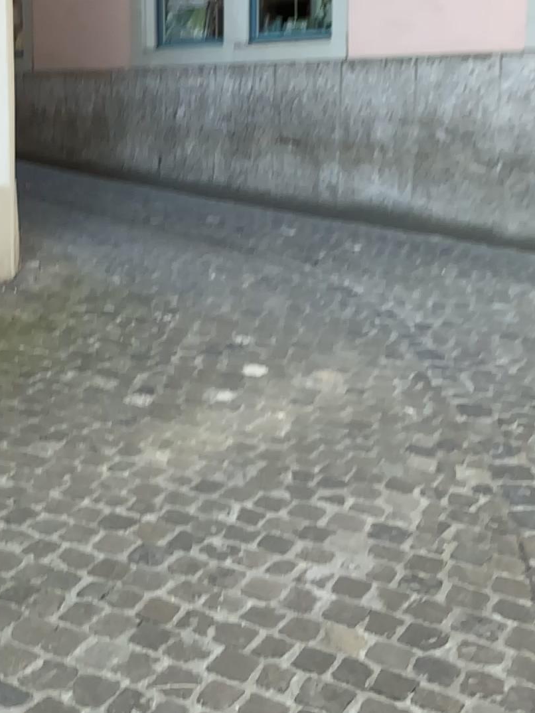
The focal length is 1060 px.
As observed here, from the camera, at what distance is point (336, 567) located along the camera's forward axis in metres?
2.70

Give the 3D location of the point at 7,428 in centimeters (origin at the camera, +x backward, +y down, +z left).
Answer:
(-352, 24, 86)

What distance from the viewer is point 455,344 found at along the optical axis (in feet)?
15.0

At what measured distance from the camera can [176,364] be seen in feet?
13.8

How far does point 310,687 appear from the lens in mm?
2244

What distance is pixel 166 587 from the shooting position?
2590mm

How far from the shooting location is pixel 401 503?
121 inches

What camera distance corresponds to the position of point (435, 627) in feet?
8.09

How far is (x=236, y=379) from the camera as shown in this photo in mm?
4047

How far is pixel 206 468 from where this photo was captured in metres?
3.25
